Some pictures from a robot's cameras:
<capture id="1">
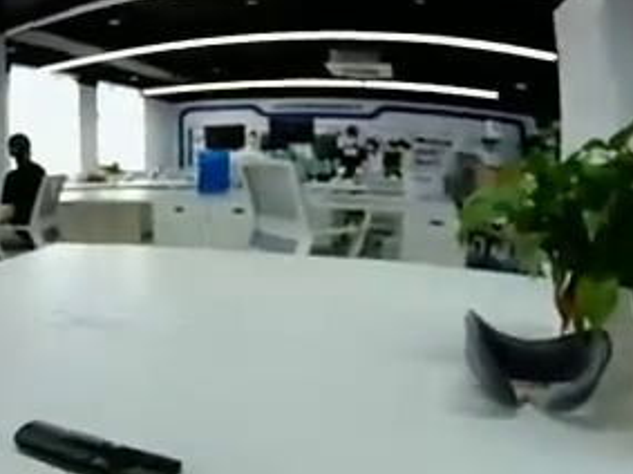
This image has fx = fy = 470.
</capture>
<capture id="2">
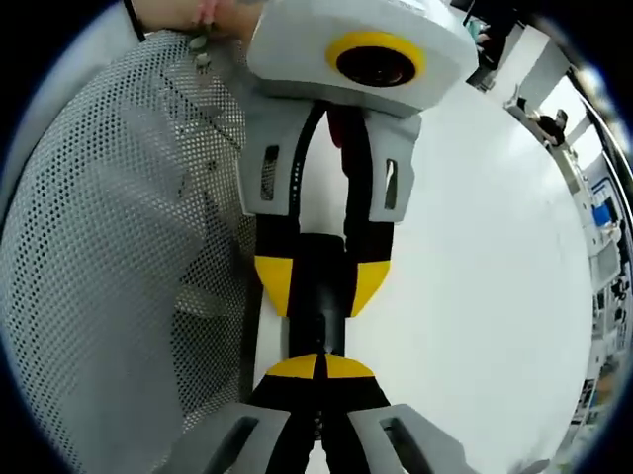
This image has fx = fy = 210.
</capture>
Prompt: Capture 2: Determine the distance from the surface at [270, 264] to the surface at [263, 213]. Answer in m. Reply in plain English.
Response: The surface at [270, 264] and the surface at [263, 213] are 0.03 metres apart.

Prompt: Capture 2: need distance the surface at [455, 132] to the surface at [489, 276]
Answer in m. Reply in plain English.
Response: The distance of the surface at [455, 132] from the surface at [489, 276] is about 0.23 metres.

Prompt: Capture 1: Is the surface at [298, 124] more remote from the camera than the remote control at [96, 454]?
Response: Yes

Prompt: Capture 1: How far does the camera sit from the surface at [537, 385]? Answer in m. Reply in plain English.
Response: Measured from the camera, the surface at [537, 385] is 0.46 metres away.

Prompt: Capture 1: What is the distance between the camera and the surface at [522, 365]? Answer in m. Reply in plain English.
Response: The distance between the lens and the surface at [522, 365] is 0.47 metres.

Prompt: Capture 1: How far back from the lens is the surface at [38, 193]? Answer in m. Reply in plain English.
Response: The z-distance from the camera to the surface at [38, 193] is 2.51 metres.

